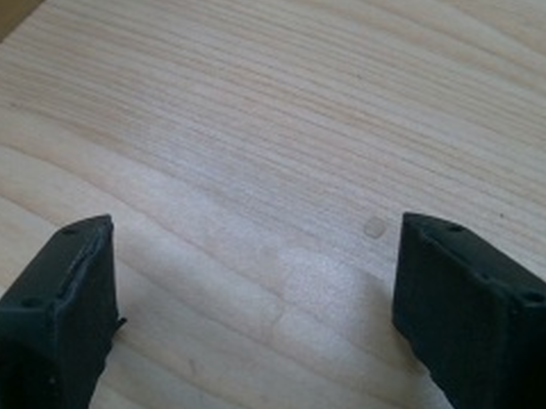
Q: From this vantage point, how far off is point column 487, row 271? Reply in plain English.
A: The z-distance from the camera to point column 487, row 271 is 7.3 cm.
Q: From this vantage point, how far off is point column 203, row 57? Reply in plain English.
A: The z-distance from the camera to point column 203, row 57 is 14.4 cm.
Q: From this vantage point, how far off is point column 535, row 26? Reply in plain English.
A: The z-distance from the camera to point column 535, row 26 is 15.9 cm.
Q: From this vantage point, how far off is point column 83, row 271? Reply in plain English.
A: The z-distance from the camera to point column 83, row 271 is 7.1 cm.
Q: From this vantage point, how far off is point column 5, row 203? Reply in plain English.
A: The z-distance from the camera to point column 5, row 203 is 11.5 cm.
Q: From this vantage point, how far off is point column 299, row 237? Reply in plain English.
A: The z-distance from the camera to point column 299, row 237 is 11.8 cm.
